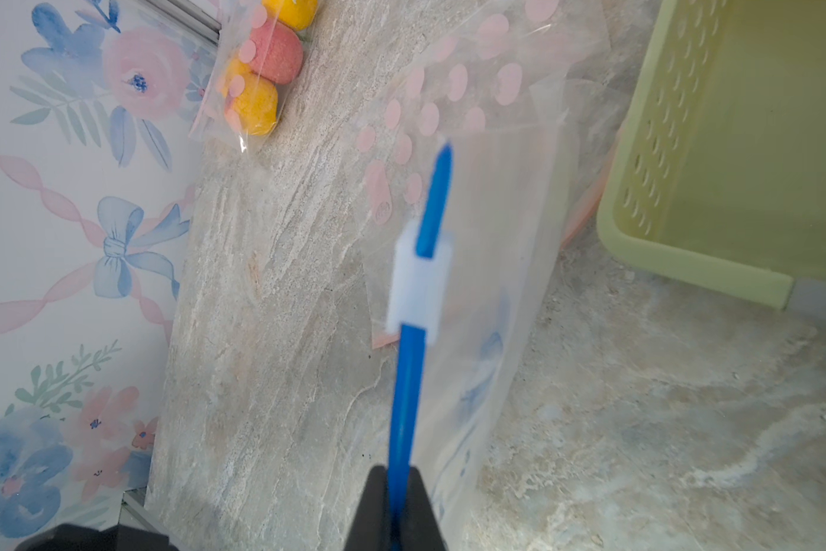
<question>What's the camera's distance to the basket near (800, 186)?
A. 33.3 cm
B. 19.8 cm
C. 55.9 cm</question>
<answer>B</answer>
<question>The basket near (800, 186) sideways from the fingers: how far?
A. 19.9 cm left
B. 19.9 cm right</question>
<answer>B</answer>
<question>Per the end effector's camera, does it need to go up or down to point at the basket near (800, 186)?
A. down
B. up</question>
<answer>B</answer>
